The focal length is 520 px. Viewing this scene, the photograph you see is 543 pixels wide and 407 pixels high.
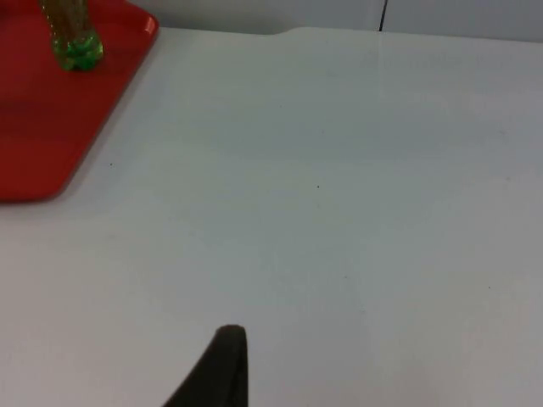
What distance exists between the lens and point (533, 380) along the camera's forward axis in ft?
1.322

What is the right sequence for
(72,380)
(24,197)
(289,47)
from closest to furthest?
(72,380) < (24,197) < (289,47)

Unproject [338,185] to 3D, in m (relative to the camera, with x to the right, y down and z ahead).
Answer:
(0.071, -0.034, 0.536)

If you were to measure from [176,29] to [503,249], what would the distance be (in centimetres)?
51.4

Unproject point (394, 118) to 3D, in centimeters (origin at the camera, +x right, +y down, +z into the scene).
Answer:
(14.4, -11.7, 60.7)

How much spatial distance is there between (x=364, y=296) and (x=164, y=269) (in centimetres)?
17.9

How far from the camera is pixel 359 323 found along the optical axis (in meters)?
0.432

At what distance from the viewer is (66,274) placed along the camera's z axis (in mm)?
459

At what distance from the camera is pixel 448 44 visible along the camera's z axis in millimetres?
712

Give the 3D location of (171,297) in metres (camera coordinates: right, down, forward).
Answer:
(-0.085, 0.068, 0.445)

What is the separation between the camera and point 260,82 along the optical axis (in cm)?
64.9

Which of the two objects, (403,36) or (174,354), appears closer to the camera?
(174,354)

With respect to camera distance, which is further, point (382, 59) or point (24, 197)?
point (382, 59)

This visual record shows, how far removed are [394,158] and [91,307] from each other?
0.341 m

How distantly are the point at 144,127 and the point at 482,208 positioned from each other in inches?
14.67

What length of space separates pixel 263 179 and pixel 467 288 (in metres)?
0.223

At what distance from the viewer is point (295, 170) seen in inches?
21.62

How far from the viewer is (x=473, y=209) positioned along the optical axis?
1.698 ft

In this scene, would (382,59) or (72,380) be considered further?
(382,59)

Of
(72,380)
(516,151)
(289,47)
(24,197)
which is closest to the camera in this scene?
(72,380)

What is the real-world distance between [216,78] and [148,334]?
35.7 cm

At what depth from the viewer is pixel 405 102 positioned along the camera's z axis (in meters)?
0.628

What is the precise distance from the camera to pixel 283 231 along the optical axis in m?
0.494
